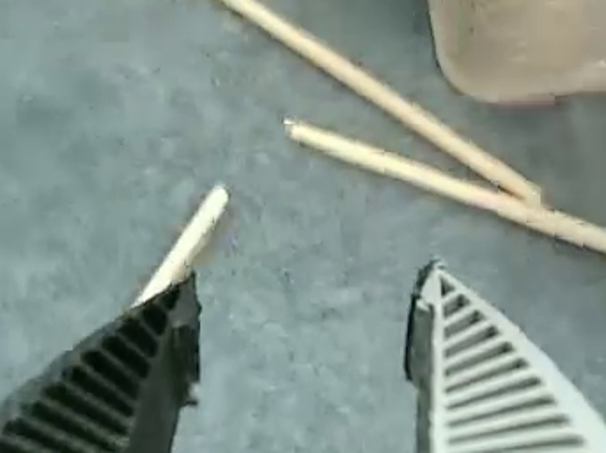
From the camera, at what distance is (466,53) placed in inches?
8.85

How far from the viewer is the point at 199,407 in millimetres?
248

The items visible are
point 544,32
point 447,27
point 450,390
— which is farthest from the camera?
point 447,27

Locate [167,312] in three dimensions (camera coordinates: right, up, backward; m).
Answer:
(-0.021, -0.013, -0.122)

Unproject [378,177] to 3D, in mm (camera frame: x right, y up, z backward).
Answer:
(23, 15, -247)

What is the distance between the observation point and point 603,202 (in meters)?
0.238

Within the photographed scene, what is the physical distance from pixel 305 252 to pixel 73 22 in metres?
0.112

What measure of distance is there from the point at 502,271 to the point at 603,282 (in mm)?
27

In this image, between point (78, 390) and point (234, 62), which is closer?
point (78, 390)

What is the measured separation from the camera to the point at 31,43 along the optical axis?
0.266 meters

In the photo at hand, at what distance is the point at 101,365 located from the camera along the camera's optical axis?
10.9 cm

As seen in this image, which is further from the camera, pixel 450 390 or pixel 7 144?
pixel 7 144

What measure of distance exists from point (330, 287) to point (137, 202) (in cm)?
6.8

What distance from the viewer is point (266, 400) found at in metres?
0.246

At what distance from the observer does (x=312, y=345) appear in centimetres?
24.5

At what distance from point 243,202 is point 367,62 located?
0.192 feet

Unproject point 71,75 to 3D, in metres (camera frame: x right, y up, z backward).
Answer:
(-0.078, 0.051, -0.263)

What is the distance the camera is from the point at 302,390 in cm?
24.5

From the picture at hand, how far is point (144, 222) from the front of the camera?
10.06 inches

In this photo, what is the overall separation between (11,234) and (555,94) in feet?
0.583

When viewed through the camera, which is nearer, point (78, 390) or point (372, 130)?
point (78, 390)

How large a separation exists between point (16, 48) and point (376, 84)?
124mm

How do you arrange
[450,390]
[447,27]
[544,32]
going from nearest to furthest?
[450,390] < [544,32] < [447,27]
